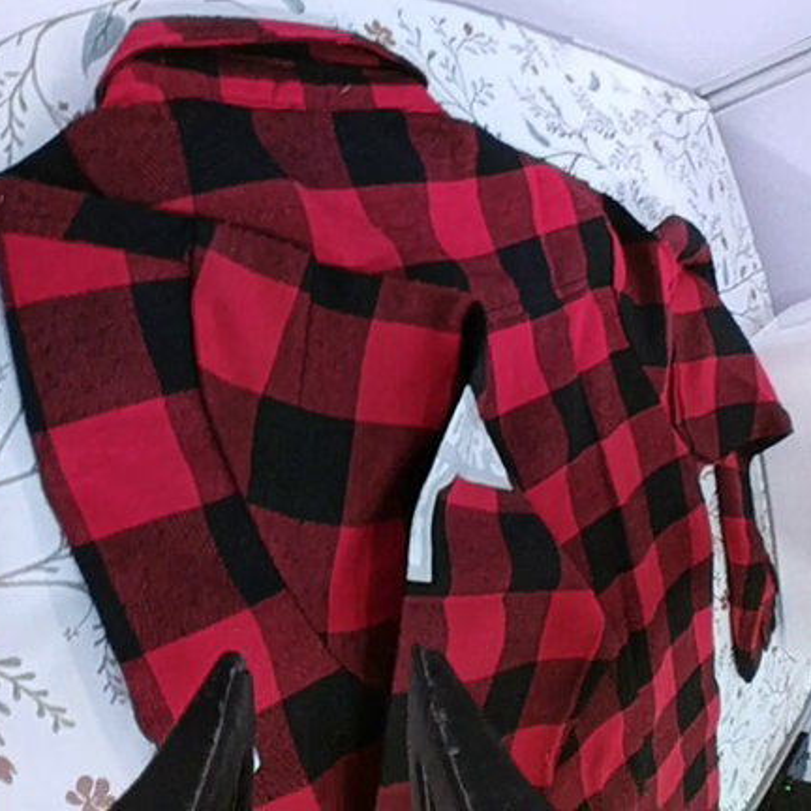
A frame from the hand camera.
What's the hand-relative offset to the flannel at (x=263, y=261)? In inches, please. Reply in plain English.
Reaching the flannel at (x=263, y=261) means the fingers travel 0.9 in to the left, 0.8 in up and 5.9 in forward.
